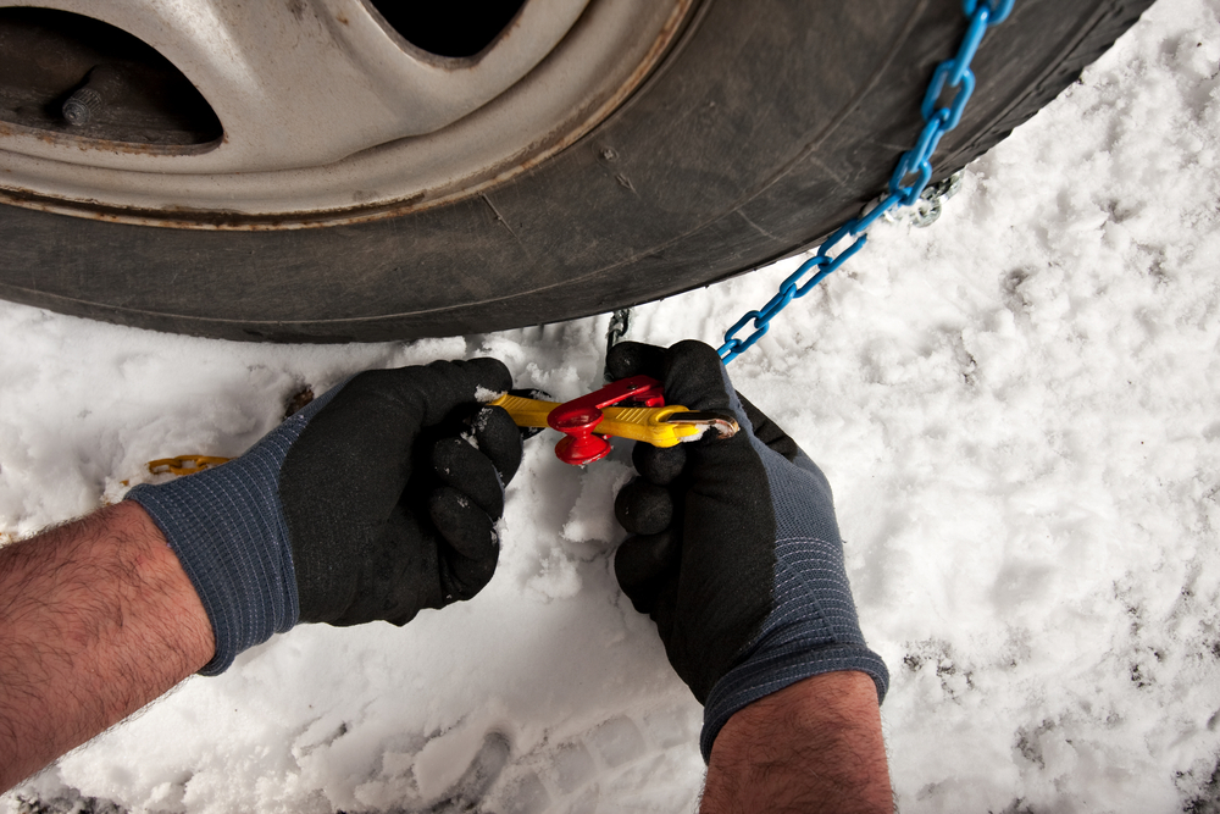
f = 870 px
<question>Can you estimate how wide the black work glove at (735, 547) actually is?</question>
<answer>roughly 4.5 inches</answer>
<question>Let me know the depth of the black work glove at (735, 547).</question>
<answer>roughly 17.3 inches</answer>
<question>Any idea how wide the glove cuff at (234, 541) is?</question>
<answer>roughly 3.8 inches</answer>
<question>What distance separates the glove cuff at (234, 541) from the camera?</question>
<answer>roughly 15.5 inches</answer>
